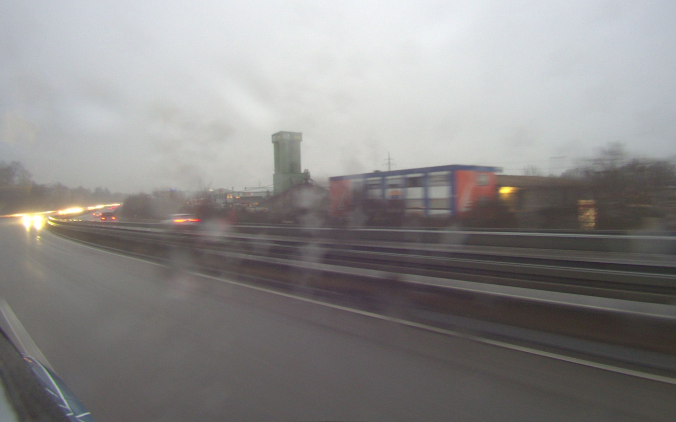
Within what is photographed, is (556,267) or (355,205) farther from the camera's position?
(355,205)

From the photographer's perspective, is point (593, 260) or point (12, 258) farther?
point (12, 258)

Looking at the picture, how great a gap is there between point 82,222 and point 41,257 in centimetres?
1309

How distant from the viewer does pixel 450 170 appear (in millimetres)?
44205

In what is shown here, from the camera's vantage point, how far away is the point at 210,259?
36.9 feet

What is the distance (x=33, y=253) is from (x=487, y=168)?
48.2 metres

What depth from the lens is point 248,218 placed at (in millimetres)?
33979

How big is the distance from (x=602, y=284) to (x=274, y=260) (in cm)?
779

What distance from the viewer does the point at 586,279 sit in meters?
4.45

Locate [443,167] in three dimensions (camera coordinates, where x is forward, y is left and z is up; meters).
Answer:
(44.98, -14.20, 5.30)

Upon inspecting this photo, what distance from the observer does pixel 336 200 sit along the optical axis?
25849mm

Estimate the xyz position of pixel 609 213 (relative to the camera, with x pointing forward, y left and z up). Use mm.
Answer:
(16393, -12926, -192)

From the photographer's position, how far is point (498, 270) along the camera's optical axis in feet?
16.9

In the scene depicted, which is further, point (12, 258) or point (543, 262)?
point (12, 258)

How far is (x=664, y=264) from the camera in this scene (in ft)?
14.6

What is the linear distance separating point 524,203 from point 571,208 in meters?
2.10

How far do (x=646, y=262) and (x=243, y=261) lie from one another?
9315 mm

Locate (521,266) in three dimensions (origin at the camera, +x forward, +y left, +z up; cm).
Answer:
(497, -267, -78)

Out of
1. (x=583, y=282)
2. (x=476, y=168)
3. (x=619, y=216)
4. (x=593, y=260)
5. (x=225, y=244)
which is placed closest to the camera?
(x=583, y=282)

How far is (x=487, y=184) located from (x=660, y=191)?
33.4m

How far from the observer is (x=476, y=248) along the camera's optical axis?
19.0 feet

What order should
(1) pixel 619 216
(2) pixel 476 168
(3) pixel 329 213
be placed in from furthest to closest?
(2) pixel 476 168
(3) pixel 329 213
(1) pixel 619 216

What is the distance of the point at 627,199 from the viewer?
663 inches
